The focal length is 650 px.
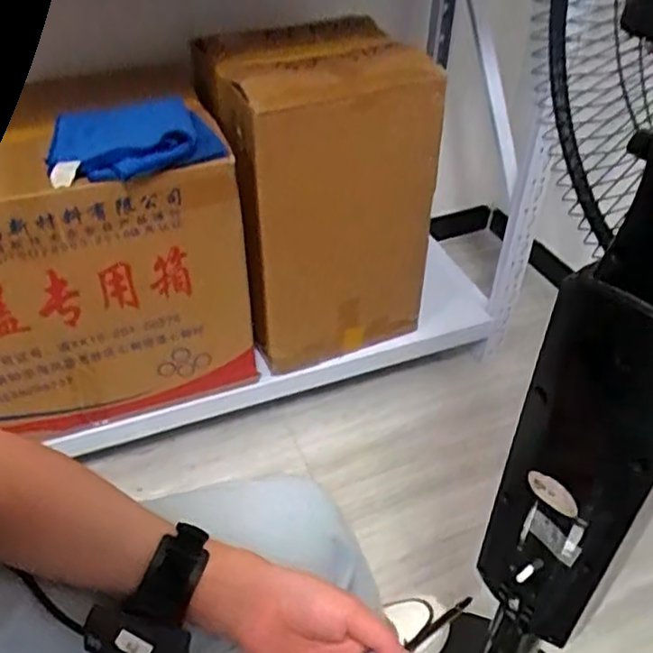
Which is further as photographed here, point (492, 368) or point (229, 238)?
point (492, 368)

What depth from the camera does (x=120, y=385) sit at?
1.117 metres

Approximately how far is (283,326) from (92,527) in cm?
84.3

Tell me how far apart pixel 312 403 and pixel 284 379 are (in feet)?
0.557

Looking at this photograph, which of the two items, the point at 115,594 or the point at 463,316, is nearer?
the point at 115,594

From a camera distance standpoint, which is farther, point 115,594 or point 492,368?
point 492,368

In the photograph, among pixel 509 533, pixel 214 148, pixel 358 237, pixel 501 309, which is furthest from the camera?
pixel 501 309

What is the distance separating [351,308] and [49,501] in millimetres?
844

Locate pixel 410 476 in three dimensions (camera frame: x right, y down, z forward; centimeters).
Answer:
(16.5, 29.4, 127.7)

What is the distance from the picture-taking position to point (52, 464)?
0.457 metres

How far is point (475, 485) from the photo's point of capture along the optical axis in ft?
4.107

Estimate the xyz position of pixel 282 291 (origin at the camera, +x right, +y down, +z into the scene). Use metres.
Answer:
(-0.086, -0.068, 1.275)

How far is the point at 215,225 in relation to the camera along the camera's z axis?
1011mm

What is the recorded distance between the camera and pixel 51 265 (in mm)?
928

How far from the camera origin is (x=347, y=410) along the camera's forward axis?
1378 mm

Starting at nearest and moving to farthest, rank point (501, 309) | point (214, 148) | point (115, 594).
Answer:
point (115, 594) < point (214, 148) < point (501, 309)

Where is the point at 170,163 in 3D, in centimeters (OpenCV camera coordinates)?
(-21.8, -22.8, 91.5)

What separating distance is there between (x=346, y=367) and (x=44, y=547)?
85.8 cm

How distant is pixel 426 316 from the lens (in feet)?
4.771

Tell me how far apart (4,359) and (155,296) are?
244 mm

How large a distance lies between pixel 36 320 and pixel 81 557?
24.52 inches

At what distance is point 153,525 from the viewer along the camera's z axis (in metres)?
0.464

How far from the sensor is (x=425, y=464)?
1298mm
